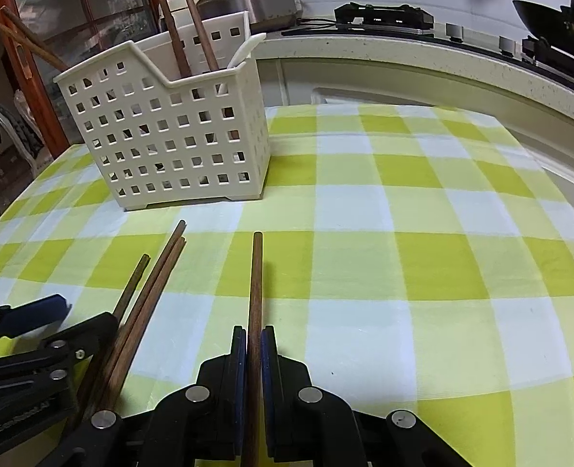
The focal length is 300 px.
**The kitchen counter at (445, 70) nearer to the lens than the spot at pixel (66, 112)?**
yes

**How far is the kitchen counter at (445, 70) located from the spot at pixel (446, 91)?**
4.1 cm

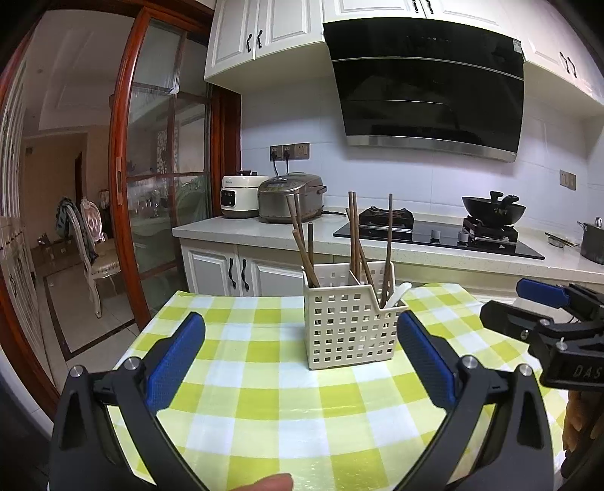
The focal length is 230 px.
**The counter at (245, 230) nearer to the lens than the white spoon at (398, 295)?**
no

**How far is the white spoon at (398, 295) located from the counter at (245, 230)?**
69.2 cm

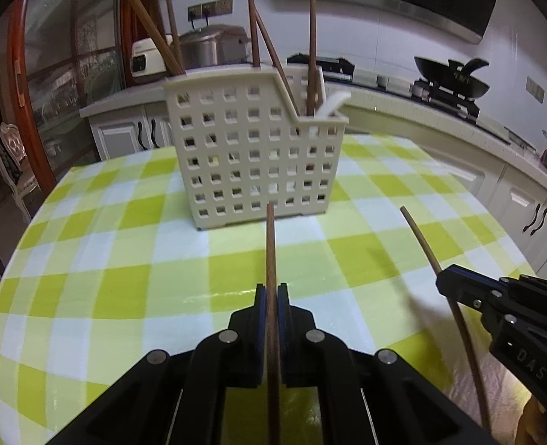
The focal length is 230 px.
**The cream basket at (250, 148) nearer to the lens than the brown chopstick at (271, 258)?**
no

**How far is the bench at (85, 272) located from the white spoon handle at (335, 101)?**
30.4 cm

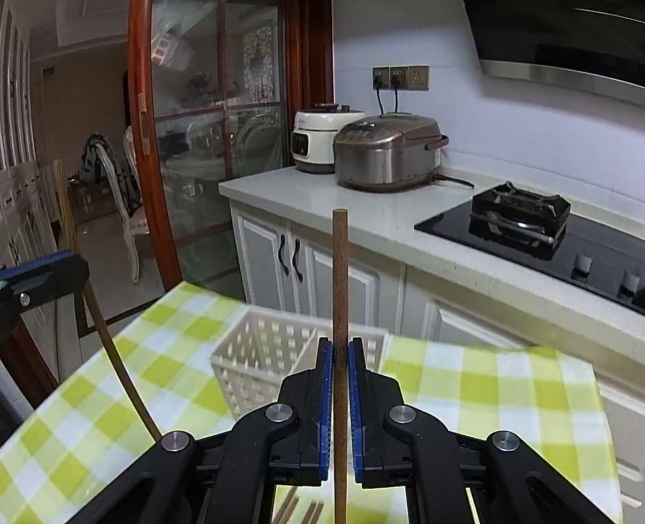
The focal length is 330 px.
**The white basket at (262, 349) nearer to the lens than the spot at pixel (271, 221)?**
yes

**How far is the white basket at (262, 349) located from the spot at pixel (240, 154)?**
117.5 cm

